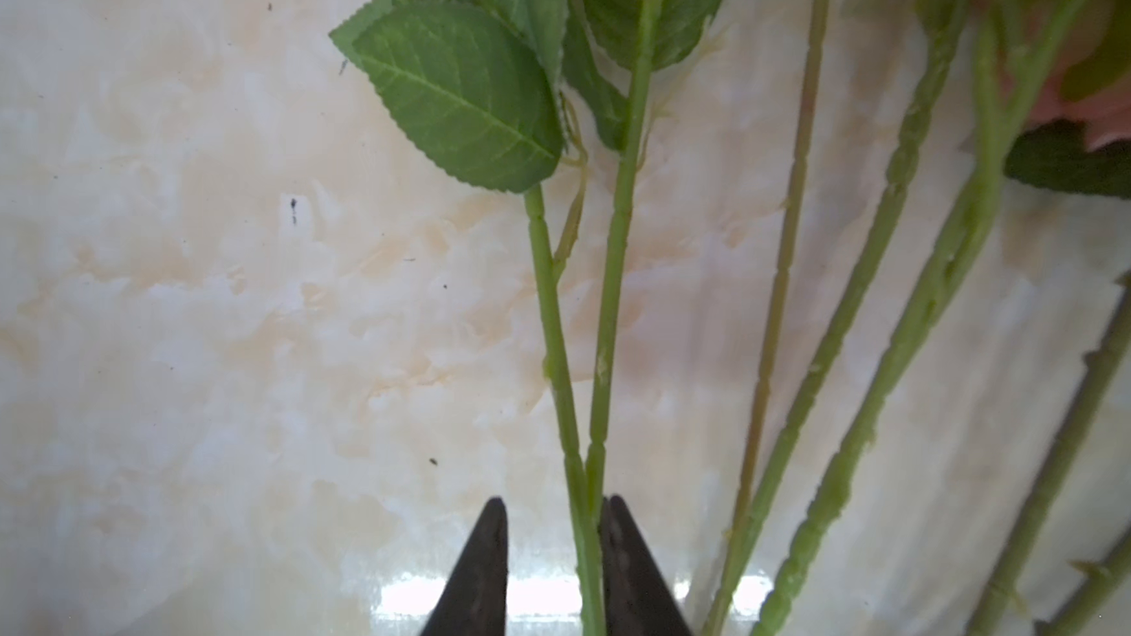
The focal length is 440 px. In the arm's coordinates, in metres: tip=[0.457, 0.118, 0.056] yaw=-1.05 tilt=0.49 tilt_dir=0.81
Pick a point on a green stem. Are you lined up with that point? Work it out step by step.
Green stem: at (1066, 441)
Spot straight below the gripper: (566, 448)
Gap right in the image ≈ 0.138 m
Gap up in the image ≈ 0.007 m
Image right, in the arm's axes = (cos(yaw), sin(yaw)) = (cos(-1.05), sin(-1.05)) = (0.498, -0.867)
Image up, in the arm's axes = (-sin(yaw), cos(yaw)) = (0.867, 0.498)
Move = gap right × image right + gap up × image up = 0.138 × (0.498, -0.867) + 0.007 × (0.867, 0.498) = (0.075, -0.116) m
Target = tip + move = (0.457, 0.118) + (0.075, -0.116) = (0.532, 0.002) m
Length of the move = √(0.075² + (-0.116)²) = 0.138 m
Lined up (within 0.02 m)? 0.138 ≥ 0.02, so no
